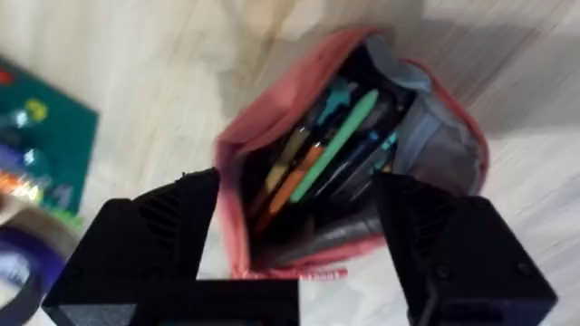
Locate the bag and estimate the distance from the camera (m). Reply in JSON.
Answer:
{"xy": [237, 144], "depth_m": 0.209}

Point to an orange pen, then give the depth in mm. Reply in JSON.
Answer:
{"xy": [292, 181], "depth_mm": 248}

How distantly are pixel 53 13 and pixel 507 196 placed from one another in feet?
1.265

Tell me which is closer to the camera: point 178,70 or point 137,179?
point 178,70

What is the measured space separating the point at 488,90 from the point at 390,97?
7.2 cm

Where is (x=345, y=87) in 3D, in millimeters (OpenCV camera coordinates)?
(33, -45, 212)

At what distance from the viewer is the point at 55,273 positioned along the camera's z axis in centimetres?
39.6

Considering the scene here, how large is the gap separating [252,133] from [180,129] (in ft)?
0.412

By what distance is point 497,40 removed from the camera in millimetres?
205

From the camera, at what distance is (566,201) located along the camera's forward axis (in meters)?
0.248

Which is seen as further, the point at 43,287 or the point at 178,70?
the point at 43,287

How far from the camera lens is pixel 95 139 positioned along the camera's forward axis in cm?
32.6

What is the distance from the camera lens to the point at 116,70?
0.916 ft

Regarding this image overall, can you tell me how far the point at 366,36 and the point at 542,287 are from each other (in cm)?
13.3

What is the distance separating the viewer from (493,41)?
0.674ft

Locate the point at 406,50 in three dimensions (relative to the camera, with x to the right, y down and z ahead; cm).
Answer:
(7.4, -7.1, 21.9)

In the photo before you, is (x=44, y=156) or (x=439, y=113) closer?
(x=439, y=113)

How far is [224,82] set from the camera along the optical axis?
26.2 centimetres

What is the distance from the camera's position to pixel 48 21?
26.9 cm
